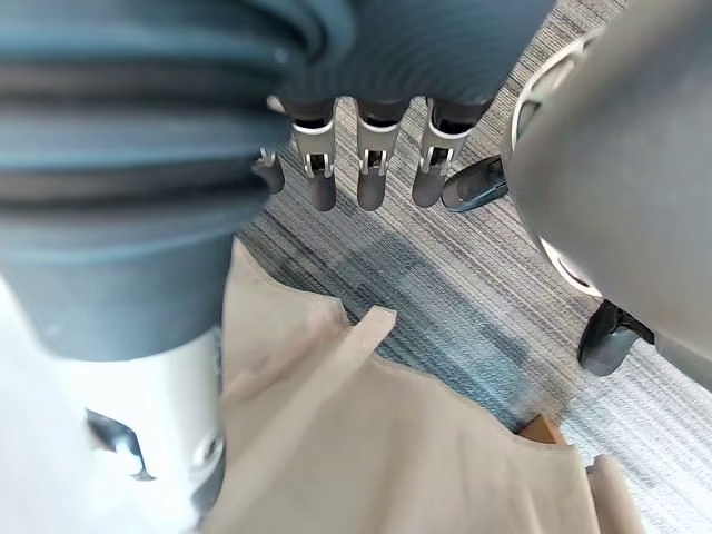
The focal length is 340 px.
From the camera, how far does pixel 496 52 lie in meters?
0.068

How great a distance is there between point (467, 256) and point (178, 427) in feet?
1.876

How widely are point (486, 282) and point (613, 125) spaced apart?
454 millimetres

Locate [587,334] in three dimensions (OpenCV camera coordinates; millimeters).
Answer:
(391, 88, 544)

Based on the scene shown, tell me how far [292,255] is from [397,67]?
23.01 inches

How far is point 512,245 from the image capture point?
1.847 feet

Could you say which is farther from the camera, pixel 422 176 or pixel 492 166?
pixel 492 166

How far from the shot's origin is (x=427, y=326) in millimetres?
606

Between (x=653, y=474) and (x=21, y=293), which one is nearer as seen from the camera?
(x=21, y=293)

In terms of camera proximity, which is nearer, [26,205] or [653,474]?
[26,205]

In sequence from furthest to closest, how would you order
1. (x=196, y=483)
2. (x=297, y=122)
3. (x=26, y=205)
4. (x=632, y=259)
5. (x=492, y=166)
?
(x=492, y=166) → (x=632, y=259) → (x=297, y=122) → (x=196, y=483) → (x=26, y=205)

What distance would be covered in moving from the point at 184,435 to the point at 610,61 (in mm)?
212

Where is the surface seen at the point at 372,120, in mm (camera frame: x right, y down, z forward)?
(10, -62, 130)

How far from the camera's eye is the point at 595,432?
57.2cm

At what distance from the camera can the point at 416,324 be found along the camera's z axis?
1.998 feet

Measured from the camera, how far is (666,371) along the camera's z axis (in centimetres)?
53.5

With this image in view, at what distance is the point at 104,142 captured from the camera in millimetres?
42

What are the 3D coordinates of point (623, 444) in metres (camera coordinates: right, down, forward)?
(0.471, 0.280, 0.565)

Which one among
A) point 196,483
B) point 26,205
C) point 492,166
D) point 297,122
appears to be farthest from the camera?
point 492,166

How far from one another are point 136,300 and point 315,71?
0.175 feet

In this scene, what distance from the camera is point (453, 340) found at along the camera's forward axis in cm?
59.9

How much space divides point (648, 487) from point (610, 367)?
9.29 inches

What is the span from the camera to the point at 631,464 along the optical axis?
1.851 feet
